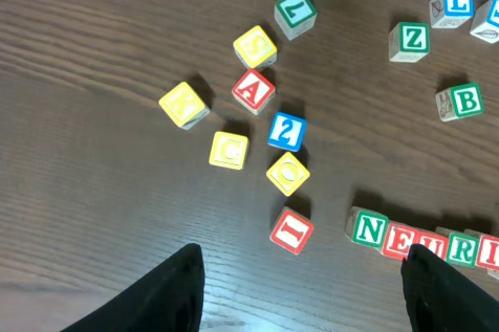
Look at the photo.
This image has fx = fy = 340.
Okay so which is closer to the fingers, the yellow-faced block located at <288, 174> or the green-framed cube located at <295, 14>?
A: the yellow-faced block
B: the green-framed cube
A
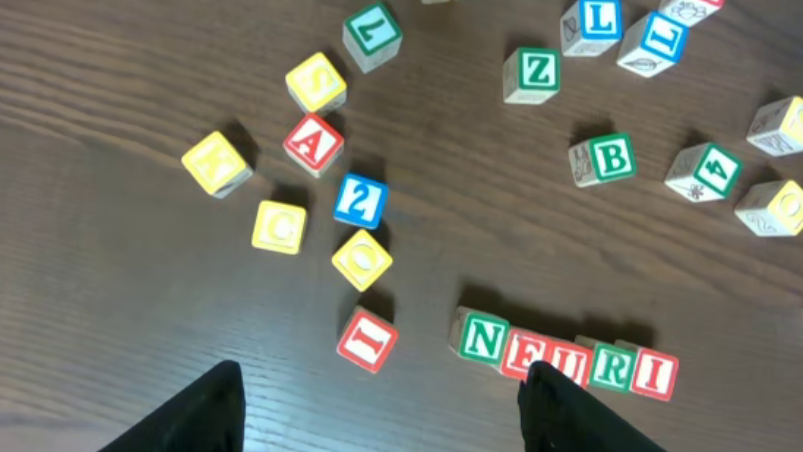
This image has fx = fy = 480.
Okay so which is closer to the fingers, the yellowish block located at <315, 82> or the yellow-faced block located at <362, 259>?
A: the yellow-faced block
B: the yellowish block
A
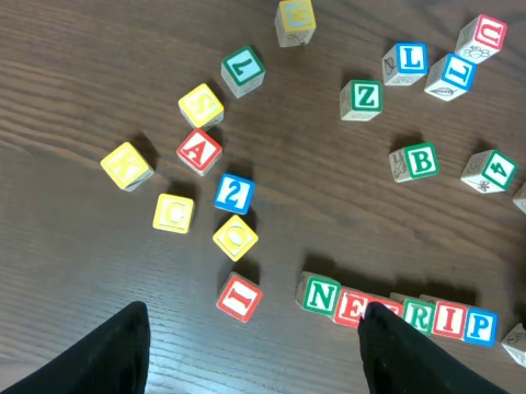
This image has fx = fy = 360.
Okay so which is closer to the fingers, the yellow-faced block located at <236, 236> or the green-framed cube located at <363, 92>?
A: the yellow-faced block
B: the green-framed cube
A
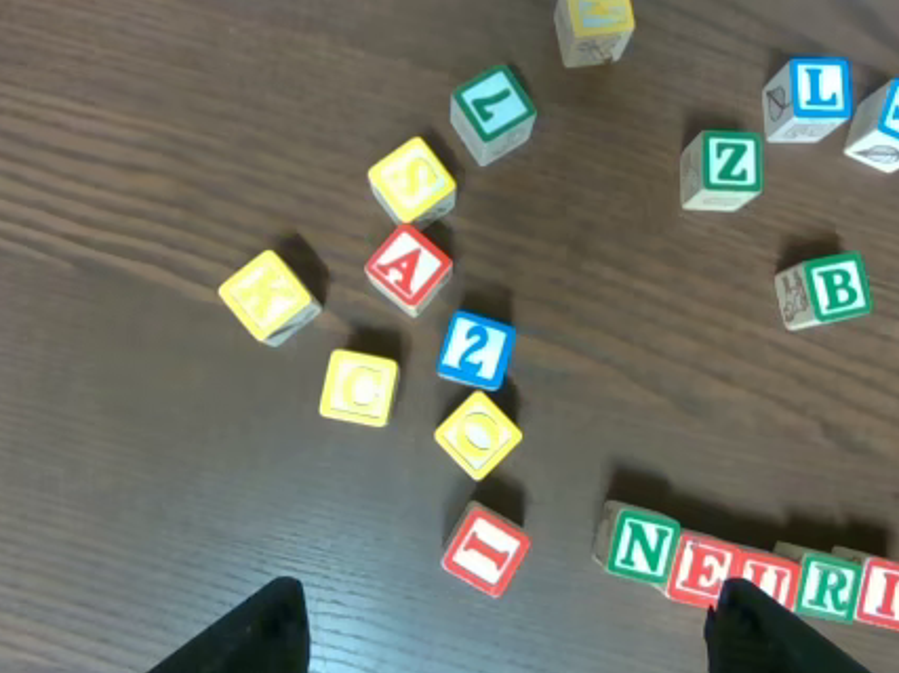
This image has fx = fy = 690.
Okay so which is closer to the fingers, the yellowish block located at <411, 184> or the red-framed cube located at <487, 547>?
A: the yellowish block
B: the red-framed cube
B
